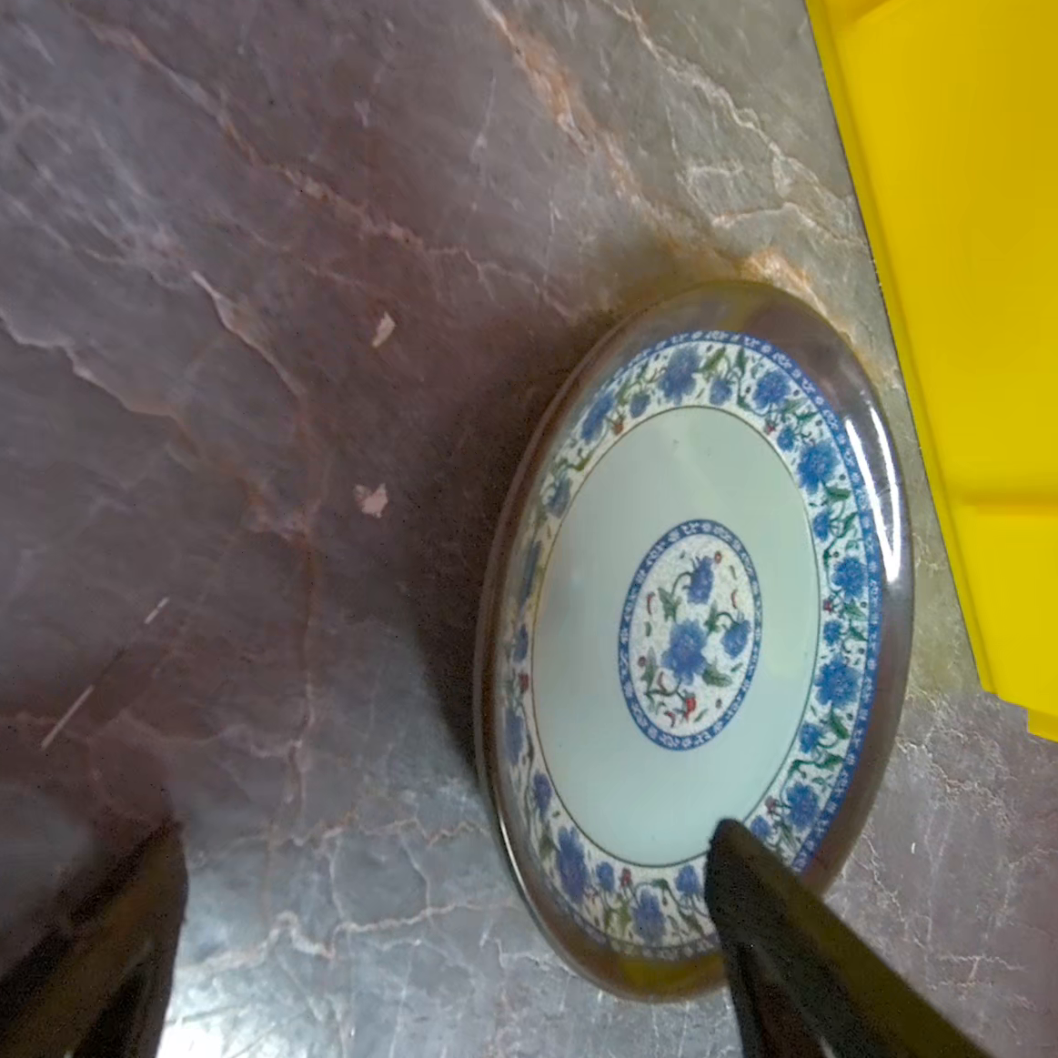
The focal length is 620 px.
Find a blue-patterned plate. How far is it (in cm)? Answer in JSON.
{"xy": [699, 597], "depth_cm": 14.9}
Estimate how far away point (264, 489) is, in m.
0.10
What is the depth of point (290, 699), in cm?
10.6
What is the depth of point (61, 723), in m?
0.09
